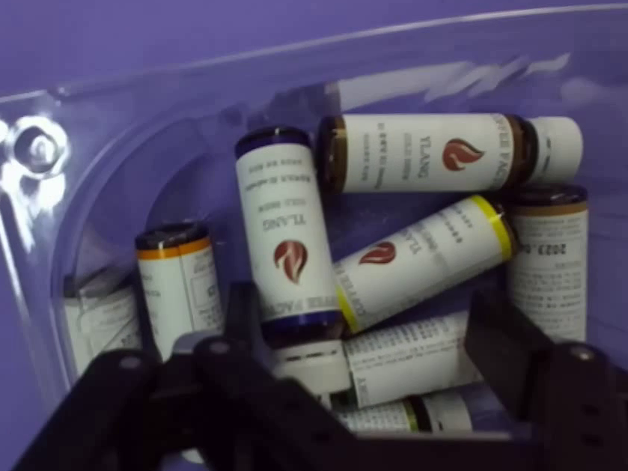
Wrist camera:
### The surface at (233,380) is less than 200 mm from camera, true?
Yes

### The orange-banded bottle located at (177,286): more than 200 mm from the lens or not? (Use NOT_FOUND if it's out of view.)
No

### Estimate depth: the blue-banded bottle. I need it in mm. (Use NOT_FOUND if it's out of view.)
Roughly 156 mm.

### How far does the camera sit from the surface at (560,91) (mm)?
The depth is 190 mm.

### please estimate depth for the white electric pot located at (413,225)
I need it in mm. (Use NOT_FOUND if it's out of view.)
NOT_FOUND

